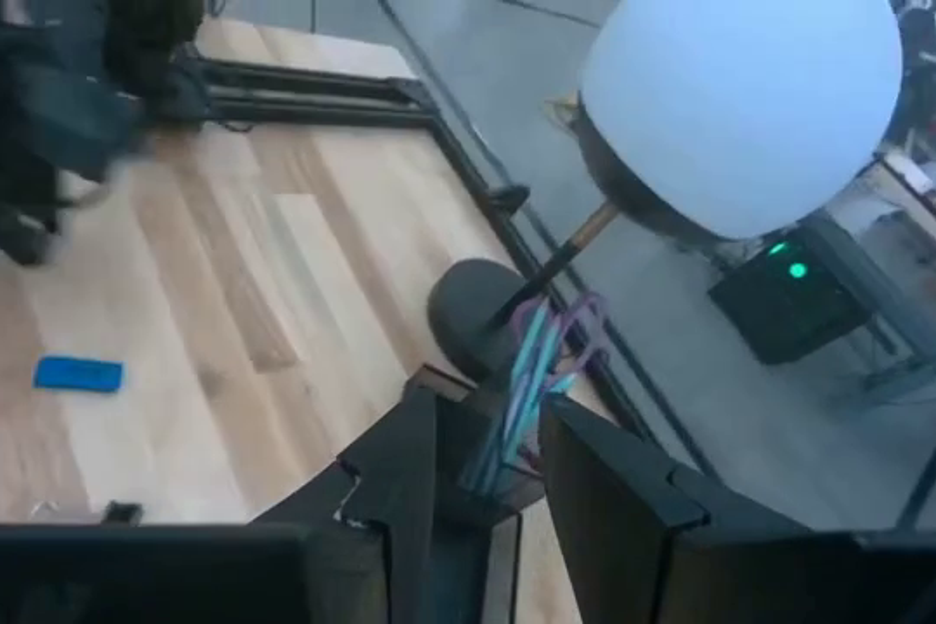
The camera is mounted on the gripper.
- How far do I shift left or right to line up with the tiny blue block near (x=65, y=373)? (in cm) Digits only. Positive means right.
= -25.7
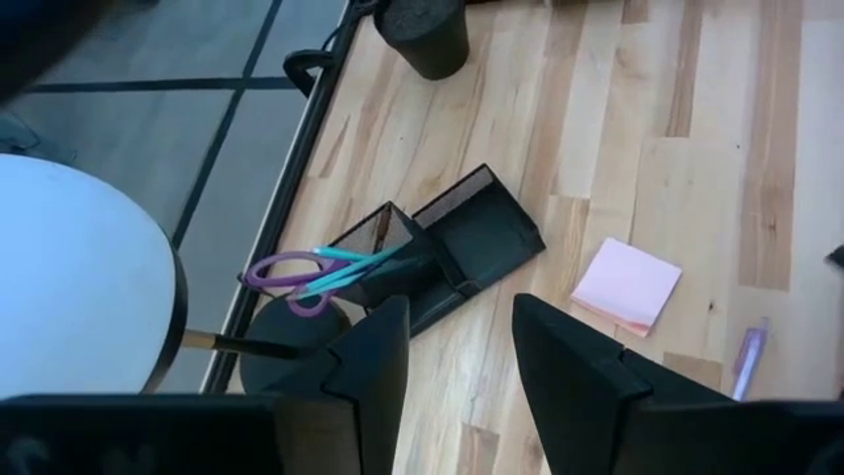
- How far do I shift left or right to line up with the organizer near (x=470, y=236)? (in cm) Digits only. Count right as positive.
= 4.1
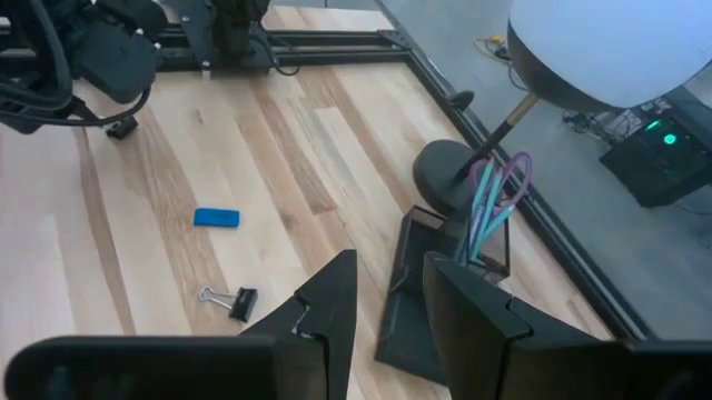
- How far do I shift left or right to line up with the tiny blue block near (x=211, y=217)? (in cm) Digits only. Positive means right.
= -18.1
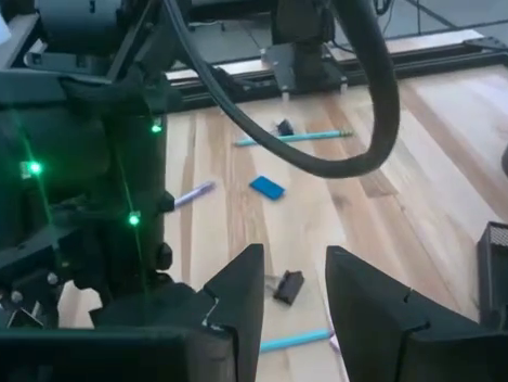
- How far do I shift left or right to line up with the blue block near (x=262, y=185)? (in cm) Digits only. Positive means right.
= -1.1
